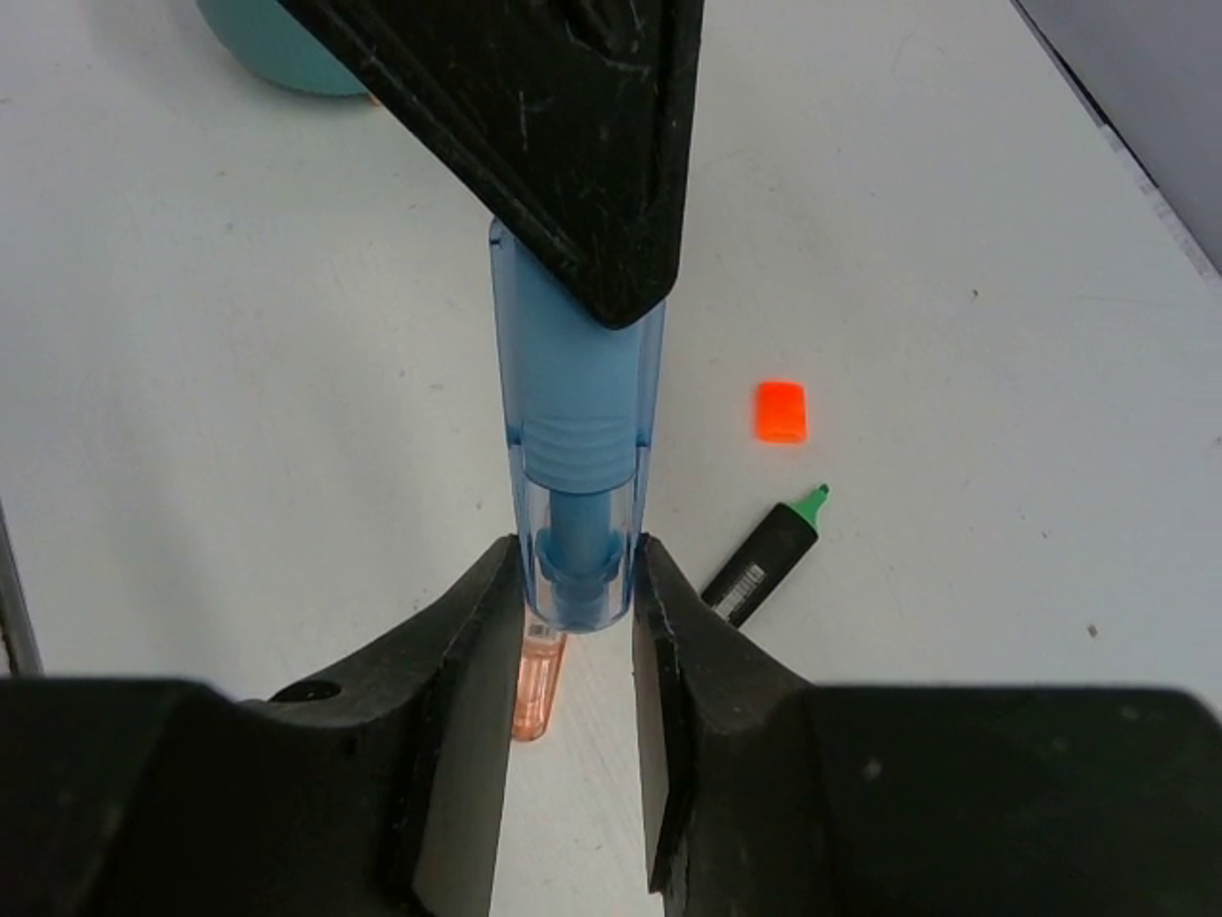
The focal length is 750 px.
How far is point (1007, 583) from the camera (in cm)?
40.3
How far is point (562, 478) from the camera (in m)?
0.13
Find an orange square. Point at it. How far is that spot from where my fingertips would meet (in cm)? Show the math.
Where the fingertips would meet: pixel (579, 553), depth: about 14.9 cm
Orange square: pixel (778, 400), depth: about 40.3 cm
Ahead = object depth - fingertip depth = 40.3 - 14.9 = 25.4 cm
Right of the fingertips: about 9.6 cm
Down from the fingertips: about -5.4 cm
Distance = sqrt(ahead^2 + right^2 + down^2) = sqrt(25.4^2 + 9.6^2 + (-5.4)^2) = 27.7 cm
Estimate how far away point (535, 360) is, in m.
0.12
